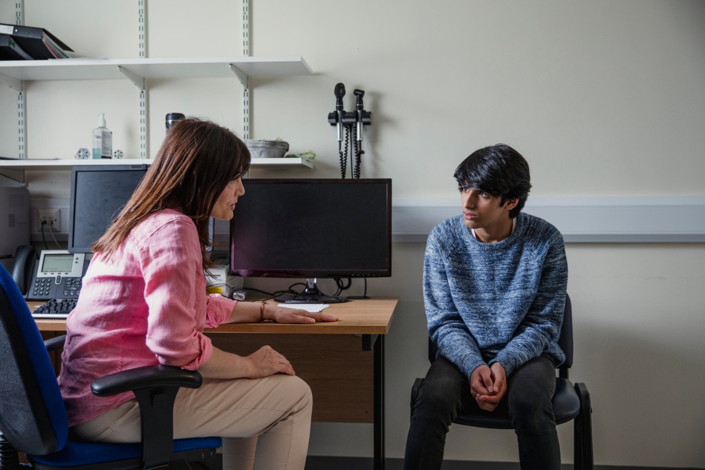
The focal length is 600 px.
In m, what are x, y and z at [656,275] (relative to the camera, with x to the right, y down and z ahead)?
(1.14, 0.15, 2.26)

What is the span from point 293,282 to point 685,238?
4.89ft

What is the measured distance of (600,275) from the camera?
2.28 m

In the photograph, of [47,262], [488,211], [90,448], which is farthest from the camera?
[47,262]

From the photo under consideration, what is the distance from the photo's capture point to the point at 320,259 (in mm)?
2139

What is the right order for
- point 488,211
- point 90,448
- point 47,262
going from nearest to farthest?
point 90,448 < point 488,211 < point 47,262

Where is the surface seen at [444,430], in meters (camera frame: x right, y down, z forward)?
(0.25, 0.53, 1.62)

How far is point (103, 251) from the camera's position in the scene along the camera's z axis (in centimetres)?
132

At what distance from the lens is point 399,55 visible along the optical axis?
2.34 meters

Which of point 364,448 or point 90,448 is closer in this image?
point 90,448

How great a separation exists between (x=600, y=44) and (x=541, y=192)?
589 millimetres

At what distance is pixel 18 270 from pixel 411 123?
157 cm

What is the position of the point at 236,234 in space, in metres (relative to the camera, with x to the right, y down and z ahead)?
(-0.42, 0.00, 2.17)

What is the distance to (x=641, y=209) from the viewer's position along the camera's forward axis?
7.25 ft

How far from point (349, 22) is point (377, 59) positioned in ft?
0.61

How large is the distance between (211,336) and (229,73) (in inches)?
40.4

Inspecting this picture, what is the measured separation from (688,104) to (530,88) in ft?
1.88

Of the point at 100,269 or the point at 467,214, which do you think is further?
the point at 467,214

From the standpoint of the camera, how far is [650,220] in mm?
2211

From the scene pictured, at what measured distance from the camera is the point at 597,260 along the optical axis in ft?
7.47

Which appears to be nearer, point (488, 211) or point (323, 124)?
point (488, 211)

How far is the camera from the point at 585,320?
7.53 feet

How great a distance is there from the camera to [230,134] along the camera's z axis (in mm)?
1406
